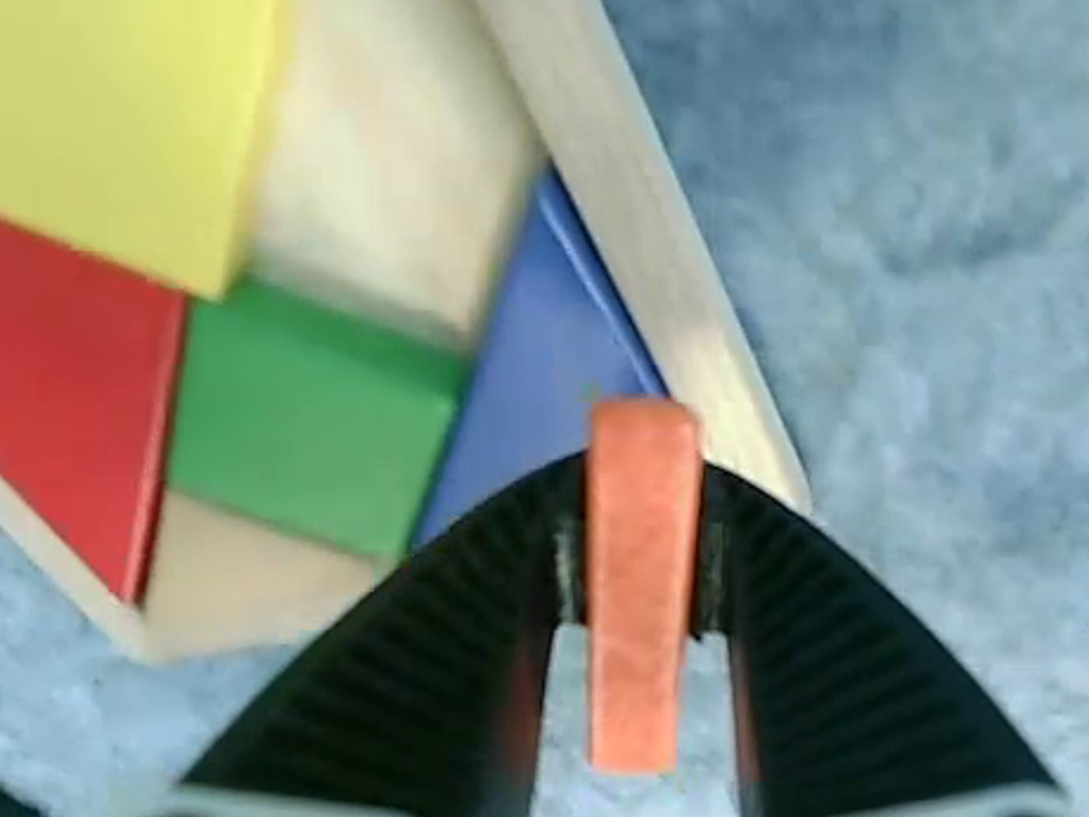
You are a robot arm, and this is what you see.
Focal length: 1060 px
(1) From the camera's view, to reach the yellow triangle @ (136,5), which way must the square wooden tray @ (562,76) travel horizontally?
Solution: left
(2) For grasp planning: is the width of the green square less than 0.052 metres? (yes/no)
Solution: yes
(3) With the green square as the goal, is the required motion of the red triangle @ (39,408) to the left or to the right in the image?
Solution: right
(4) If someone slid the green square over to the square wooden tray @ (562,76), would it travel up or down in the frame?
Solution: up
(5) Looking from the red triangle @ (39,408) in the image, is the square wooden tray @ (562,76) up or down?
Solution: up
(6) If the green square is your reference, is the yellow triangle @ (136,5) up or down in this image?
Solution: up
